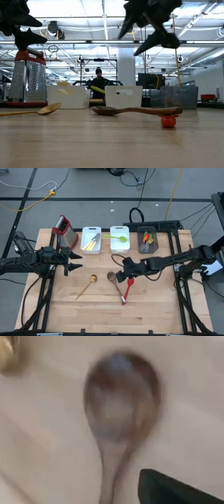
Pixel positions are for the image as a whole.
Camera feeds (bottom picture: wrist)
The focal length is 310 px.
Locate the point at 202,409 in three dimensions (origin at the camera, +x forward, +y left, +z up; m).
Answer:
(0.240, -0.061, 0.007)

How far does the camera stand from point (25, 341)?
0.29 meters

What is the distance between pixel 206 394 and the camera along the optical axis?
24.0 centimetres

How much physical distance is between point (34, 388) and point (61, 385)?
28 millimetres

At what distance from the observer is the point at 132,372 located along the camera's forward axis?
232 millimetres

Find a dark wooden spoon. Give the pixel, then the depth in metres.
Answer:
(118, 406), 0.234 metres

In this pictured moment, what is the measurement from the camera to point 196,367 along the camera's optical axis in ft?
0.80

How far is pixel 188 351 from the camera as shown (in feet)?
0.81

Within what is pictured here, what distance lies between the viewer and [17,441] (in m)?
0.29

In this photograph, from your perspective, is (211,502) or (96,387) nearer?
(211,502)

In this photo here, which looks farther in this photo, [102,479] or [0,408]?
[0,408]

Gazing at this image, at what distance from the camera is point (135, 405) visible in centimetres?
23.3

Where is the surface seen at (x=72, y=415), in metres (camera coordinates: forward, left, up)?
(0.271, 0.034, 0.004)

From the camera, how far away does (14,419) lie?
290mm

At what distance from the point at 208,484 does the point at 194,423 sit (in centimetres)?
4.3

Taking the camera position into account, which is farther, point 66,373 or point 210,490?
point 66,373

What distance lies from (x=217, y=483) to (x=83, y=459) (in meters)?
0.10
